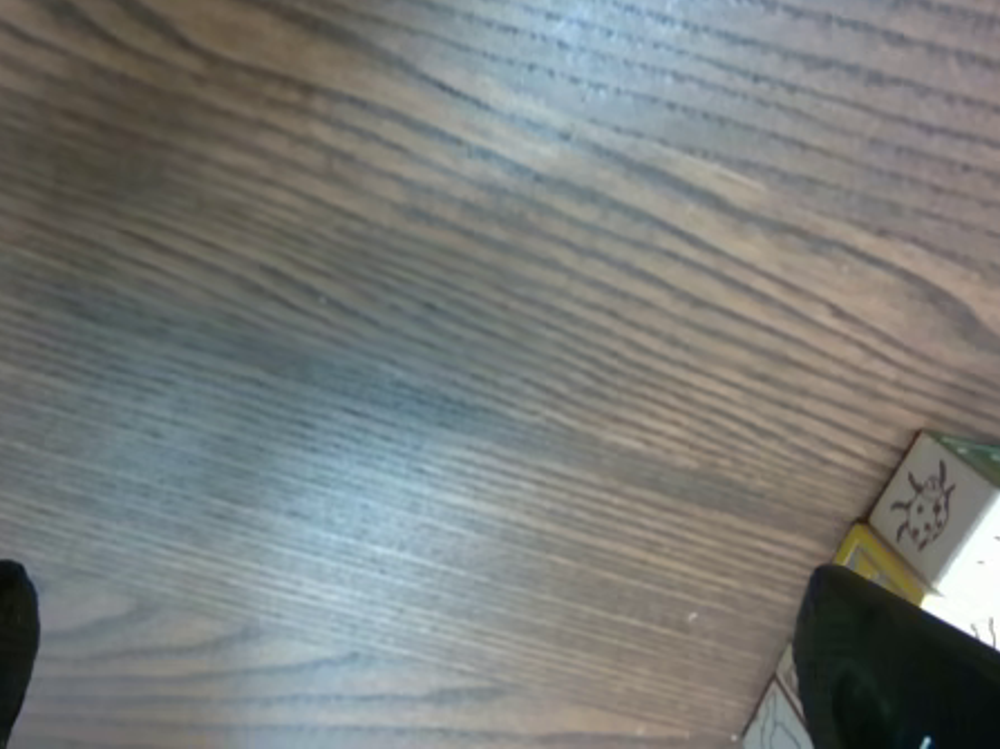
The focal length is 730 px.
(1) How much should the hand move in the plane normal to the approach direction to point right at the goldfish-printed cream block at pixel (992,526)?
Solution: Right: 138 mm, down: 39 mm
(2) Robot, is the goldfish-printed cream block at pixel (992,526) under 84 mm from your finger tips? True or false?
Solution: False
